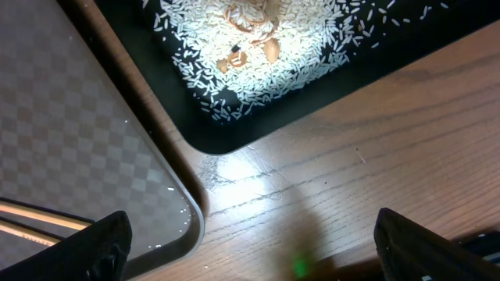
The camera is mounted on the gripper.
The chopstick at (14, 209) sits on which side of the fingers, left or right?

The lateral correction needed for the chopstick at (14, 209) is to the left.

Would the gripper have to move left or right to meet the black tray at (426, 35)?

In the photo, the black tray at (426, 35) is found to the right of the gripper.

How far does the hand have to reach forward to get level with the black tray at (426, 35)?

Projected onto the approach axis, the distance from the fingertips to the black tray at (426, 35) comes to 11.7 centimetres.

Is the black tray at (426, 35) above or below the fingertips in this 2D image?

The black tray at (426, 35) appears above the fingertips in the 2D image.

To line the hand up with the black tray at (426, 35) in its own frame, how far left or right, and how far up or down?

Aligning the claw with the black tray at (426, 35) in gripper coordinates takes 12.3 centimetres to the right and 6.4 centimetres up.

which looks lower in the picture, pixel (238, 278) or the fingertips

In the picture, pixel (238, 278) appears lower than the fingertips.

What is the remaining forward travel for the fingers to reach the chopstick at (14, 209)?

In the gripper's forward direction, the gap from the tips to the chopstick at (14, 209) measures 11.5 centimetres.

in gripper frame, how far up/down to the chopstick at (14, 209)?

The up/down offset of the chopstick at (14, 209) from the tool axis, in the gripper frame, is 8.8 centimetres down.

